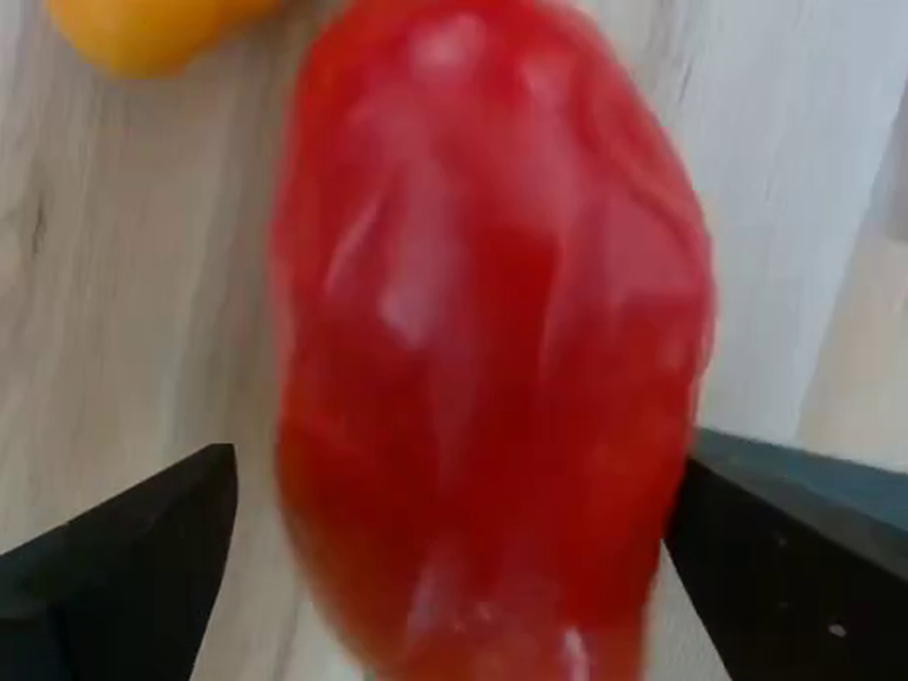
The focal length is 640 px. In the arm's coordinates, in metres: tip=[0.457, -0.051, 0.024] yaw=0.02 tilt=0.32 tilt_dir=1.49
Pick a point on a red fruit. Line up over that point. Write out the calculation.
Red fruit: pixel (485, 315)
Spot straight below the gripper: (436, 467)
Offset right in the picture ≈ 0.004 m
Offset up in the picture ≈ 0.026 m
Picture right, in the arm's axes = (cos(yaw), sin(yaw)) = (cos(0.02), sin(0.02)) = (1.000, 0.020)
Picture up, in the arm's axes = (-sin(yaw), cos(yaw)) = (-0.020, 1.000)
Move = offset right × picture right + offset up × picture up = 0.004 × (1.000, 0.020) + 0.026 × (-0.020, 1.000) = (0.003, 0.026) m
Target = tip + move = (0.457, -0.051) + (0.003, 0.026) = (0.460, -0.025) m
Length of the move = √(0.003² + 0.026²) = 0.026 m
Lined up before the move (within 0.02 m)? 0.026 ≥ 0.02, so no
